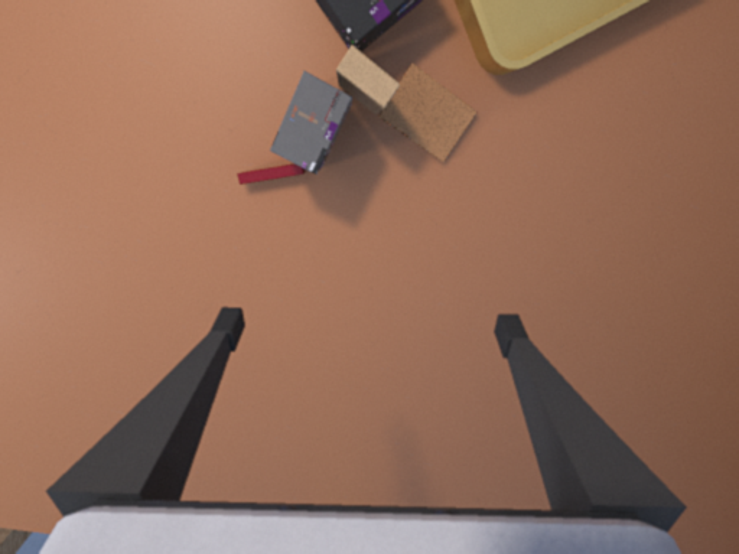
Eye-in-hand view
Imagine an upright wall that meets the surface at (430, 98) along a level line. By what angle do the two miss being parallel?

90 degrees

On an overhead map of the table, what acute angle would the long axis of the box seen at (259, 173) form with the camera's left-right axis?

9 degrees

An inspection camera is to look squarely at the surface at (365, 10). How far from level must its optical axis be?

90 degrees

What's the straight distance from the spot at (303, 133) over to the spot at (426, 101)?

0.133m

